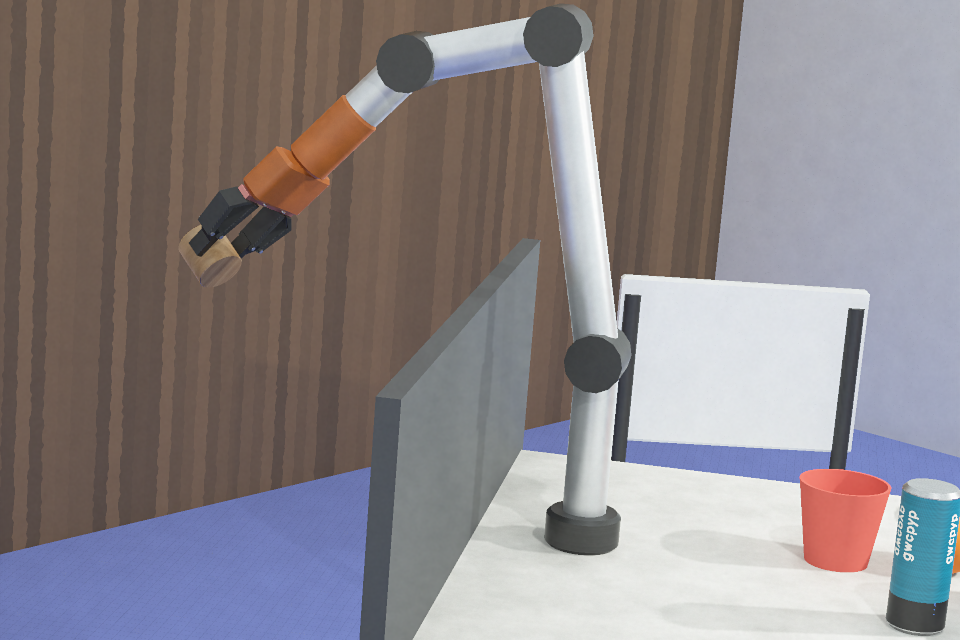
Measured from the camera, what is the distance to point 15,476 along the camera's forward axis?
4.238 meters

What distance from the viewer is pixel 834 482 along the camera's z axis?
2.006 m

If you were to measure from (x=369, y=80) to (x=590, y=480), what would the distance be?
1.449ft

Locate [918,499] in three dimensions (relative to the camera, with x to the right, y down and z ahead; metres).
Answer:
(0.388, 0.159, 1.772)

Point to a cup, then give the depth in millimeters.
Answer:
(841, 517), 1931 millimeters

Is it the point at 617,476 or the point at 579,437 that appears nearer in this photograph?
the point at 579,437

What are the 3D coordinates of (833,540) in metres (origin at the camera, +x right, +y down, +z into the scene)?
(0.343, 0.214, 1.942)

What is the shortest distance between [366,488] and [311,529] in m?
0.355

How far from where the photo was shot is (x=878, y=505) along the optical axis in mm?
1936

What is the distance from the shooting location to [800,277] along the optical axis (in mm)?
5874

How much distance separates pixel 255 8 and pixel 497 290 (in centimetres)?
265.6

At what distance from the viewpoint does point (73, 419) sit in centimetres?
432.4

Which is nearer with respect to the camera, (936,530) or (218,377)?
(936,530)

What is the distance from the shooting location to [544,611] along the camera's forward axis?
5.860 ft

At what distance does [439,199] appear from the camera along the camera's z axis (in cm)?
506.8

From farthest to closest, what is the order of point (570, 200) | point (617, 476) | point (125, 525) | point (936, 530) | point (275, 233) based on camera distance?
point (125, 525), point (617, 476), point (275, 233), point (570, 200), point (936, 530)

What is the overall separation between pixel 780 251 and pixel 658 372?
2.620 metres

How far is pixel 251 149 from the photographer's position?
455.4 cm
